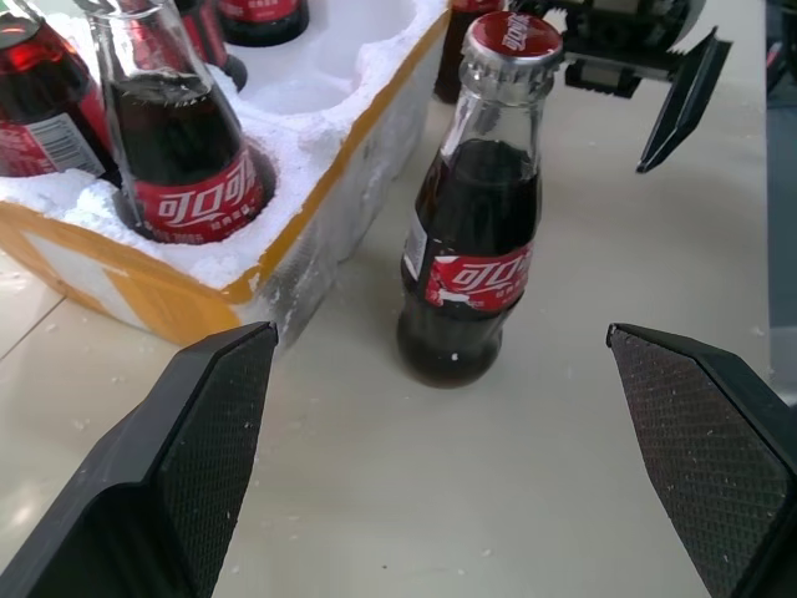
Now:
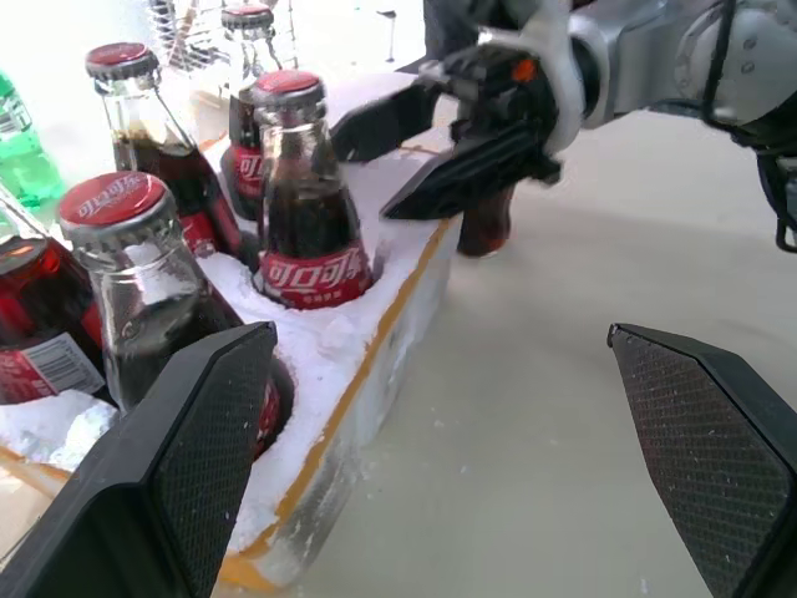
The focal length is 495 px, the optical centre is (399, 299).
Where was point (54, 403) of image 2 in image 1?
[60, 178]
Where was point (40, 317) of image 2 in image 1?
[41, 98]
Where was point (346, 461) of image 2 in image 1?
[322, 257]
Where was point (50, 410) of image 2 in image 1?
[58, 184]
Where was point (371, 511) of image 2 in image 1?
[346, 308]
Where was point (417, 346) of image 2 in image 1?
[394, 178]
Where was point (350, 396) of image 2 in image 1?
[326, 188]
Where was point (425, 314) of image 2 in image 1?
[401, 144]
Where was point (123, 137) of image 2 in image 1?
out of view
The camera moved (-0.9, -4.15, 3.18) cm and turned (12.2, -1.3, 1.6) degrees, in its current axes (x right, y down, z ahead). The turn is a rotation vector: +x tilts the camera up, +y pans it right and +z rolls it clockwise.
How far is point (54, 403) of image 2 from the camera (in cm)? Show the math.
In image 1: (60, 178)
Lens distortion: small
Without the rotation = (60, 178) rotated by (-12.2, 1.3, -1.6) degrees = (83, 296)
Disparity in y = 296 - 403 = -107 px
Pixels from centre = 296 - 299 = -3 px
Depth = (focal length · move down - pixels from centre · move ahead) / disparity = (495 · (-4.15) - (-3) · 3.18) / (-107) = (-2054.25 - (-9.54)) / (-107) = -2044.71 / (-107) = 19.1 cm
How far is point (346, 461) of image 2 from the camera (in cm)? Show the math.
In image 1: (322, 257)
Lens distortion: small
Without the rotation = (322, 257) rotated by (-12.2, 1.3, -1.6) degrees = (333, 365)
Disparity in y = 365 - 461 = -96 px
Pixels from centre = 365 - 299 = 66 px
Depth = (focal length · move down - pixels from centre · move ahead) / disparity = (495 · (-4.15) - 66 · 3.18) / (-96) = (-2054.25 - 209.88) / (-96) = -2264.13 / (-96) = 23.6 cm
